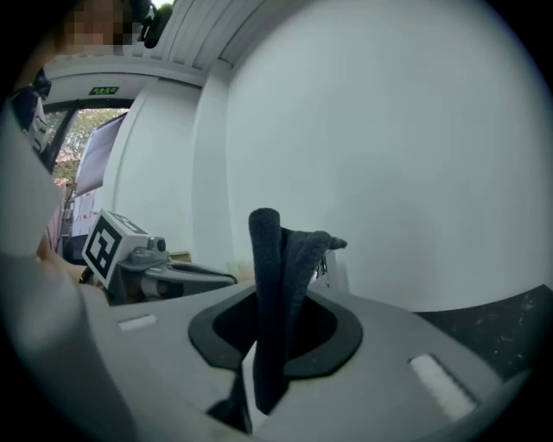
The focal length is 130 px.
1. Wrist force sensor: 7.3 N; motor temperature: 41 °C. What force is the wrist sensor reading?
7.3 N
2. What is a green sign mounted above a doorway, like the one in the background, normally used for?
It normally shows people the way out of a building.
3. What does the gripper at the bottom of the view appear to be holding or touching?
A dark blue piece of fabric
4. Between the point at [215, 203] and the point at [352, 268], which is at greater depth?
the point at [215, 203]
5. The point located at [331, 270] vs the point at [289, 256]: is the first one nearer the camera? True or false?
false
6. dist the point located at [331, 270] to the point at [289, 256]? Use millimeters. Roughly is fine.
203 millimetres
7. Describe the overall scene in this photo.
A fisheye view shows a grey gripper in an indoor space with plain white walls. A dark piece of fabric stands upright in the middle, and a second device carrying a cube with a black-and-white marker is on the left beside a partly visible person. Behind them, an opening leads outdoors, with a green sign above it.
